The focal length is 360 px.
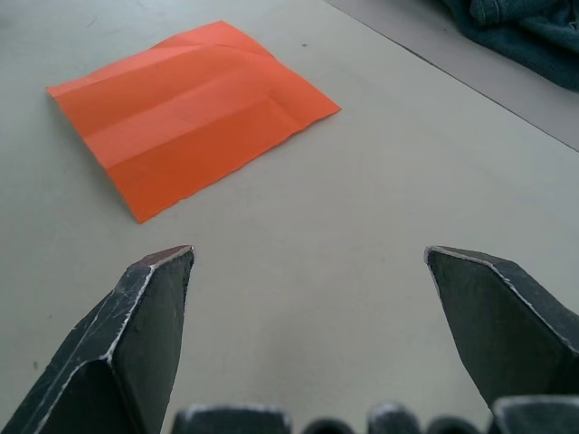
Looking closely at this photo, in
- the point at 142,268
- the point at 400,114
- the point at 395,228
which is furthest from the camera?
the point at 400,114

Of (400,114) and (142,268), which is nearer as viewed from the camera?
(142,268)

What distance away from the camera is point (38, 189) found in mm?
195

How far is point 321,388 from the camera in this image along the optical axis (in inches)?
5.32

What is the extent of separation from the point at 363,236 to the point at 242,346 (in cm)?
7.9

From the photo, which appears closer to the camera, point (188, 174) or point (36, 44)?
point (188, 174)

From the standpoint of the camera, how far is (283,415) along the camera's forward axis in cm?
4.9

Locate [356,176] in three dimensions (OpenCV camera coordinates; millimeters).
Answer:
(38, -21, 202)

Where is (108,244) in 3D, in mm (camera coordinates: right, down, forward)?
(-91, 16, 176)

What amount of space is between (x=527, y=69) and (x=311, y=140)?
0.191 m

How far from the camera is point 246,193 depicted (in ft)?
0.639

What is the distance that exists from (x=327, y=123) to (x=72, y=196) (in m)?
0.156

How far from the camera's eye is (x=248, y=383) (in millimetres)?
135

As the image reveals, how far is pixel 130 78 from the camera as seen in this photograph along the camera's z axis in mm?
246

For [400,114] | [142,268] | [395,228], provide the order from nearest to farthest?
[142,268] → [395,228] → [400,114]

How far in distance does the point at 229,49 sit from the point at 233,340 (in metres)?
0.219

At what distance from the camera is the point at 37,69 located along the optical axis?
0.257 metres

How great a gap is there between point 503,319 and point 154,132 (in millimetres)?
206

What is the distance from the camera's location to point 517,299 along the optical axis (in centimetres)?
6.6

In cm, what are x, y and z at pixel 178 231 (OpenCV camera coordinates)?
(-5.7, 0.9, 18.0)

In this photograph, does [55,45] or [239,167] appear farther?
[55,45]

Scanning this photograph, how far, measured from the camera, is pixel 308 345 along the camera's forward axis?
0.475 ft

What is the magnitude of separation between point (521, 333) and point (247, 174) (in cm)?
16.0
